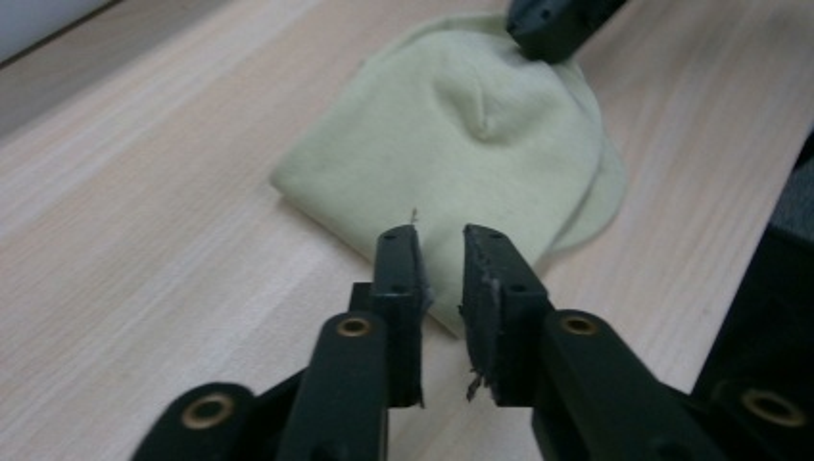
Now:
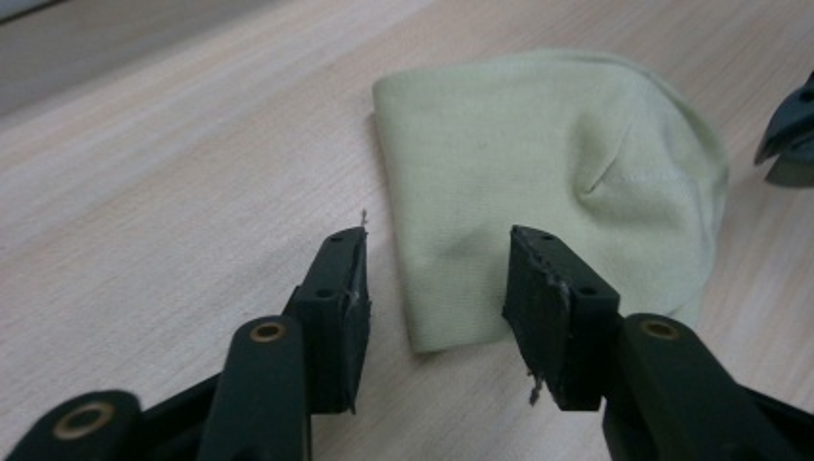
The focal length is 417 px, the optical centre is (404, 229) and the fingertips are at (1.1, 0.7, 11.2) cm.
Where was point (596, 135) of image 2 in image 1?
[455, 88]
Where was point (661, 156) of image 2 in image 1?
[507, 69]
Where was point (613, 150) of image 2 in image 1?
[476, 89]
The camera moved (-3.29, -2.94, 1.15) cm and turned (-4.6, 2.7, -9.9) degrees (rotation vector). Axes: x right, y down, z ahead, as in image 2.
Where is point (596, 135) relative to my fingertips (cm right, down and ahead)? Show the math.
Match in image 1: (455, 88)
Lens distortion: small
Without the rotation = (455, 88) rotated by (4.6, -2.7, 9.9) degrees = (463, 60)
Disparity in x = 463 - 596 = -133 px
Pixels from centre = 463 - 404 = 59 px
Depth = (focal length · move right - pixels from centre · move ahead) / disparity = (417 · (-3.29) - 59 · 1.15) / (-133) = (-1371.93 - 67.85) / (-133) = -1439.78 / (-133) = 10.8 cm
Right of the camera = (x - centre x) · depth / focal length = (596 - 404) · 10.8 / 417 = 5.0 cm
Down from the camera = (y - centre y) · depth / focal length = (135 - 229) · 10.8 / 417 = -2.4 cm
From the fingertips = (right, down, depth) - fingertips = (5.0, -2.4, 10.8) - (1.1, 0.7, 11.2) = (3.9, -3.1, -0.4) cm
Would the fingertips close on that exact spot? no
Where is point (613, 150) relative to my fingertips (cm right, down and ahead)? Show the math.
Match in image 1: (476, 89)
Lens distortion: small
Without the rotation = (476, 89) rotated by (4.6, -2.7, 9.9) degrees = (484, 65)
Disparity in x = 484 - 613 = -129 px
Pixels from centre = 484 - 404 = 80 px
Depth = (focal length · move right - pixels from centre · move ahead) / disparity = (417 · (-3.29) - 80 · 1.15) / (-129) = (-1371.93 - 92) / (-129) = -1463.93 / (-129) = 11.3 cm
Right of the camera = (x - centre x) · depth / focal length = (613 - 404) · 11.3 / 417 = 5.7 cm
Down from the camera = (y - centre y) · depth / focal length = (150 - 229) · 11.3 / 417 = -2.1 cm
From the fingertips = (right, down, depth) - fingertips = (5.7, -2.1, 11.3) - (1.1, 0.7, 11.2) = (4.6, -2.8, 0.1) cm
Would the fingertips close on that exact spot? no
